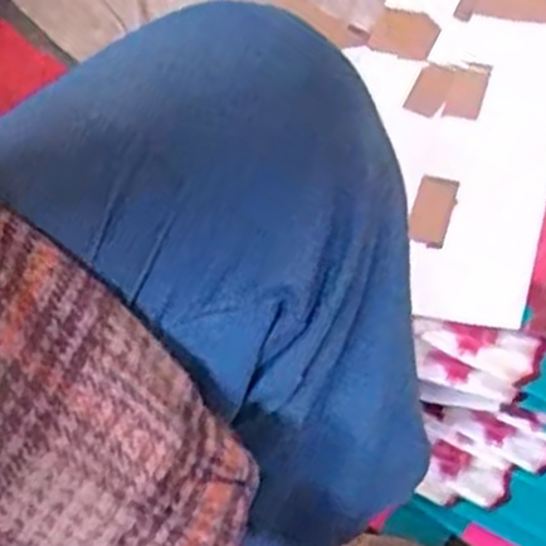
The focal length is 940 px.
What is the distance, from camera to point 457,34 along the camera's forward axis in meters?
0.928

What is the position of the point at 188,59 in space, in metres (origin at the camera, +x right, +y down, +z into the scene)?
(-0.035, -0.085, 0.392)

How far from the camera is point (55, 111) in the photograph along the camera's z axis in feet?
1.317

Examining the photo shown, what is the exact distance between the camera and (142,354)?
36.7 cm

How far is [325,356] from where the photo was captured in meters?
0.454

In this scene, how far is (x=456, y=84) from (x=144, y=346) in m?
0.526

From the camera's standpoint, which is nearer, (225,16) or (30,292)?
(30,292)

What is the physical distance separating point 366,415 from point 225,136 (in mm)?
201

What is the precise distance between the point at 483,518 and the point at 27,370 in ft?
1.642

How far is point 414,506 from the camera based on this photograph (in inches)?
29.55

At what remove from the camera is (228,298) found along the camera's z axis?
0.395 metres

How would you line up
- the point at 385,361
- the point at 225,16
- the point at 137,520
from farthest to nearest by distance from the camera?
the point at 385,361, the point at 225,16, the point at 137,520

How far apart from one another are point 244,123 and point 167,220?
0.049 meters

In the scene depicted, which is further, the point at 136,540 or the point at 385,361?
the point at 385,361

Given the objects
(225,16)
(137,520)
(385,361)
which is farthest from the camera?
(385,361)

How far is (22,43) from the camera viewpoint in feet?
3.437

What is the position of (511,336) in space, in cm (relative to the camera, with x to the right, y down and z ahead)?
(16.4, 4.5, 66.4)

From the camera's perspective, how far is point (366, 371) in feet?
1.615

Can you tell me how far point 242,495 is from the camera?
1.239 feet

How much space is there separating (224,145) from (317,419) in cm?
16.9

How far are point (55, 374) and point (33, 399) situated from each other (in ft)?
0.047

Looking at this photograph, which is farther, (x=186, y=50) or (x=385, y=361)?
(x=385, y=361)

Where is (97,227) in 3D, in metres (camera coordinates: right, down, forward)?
(-0.073, -0.019, 0.395)
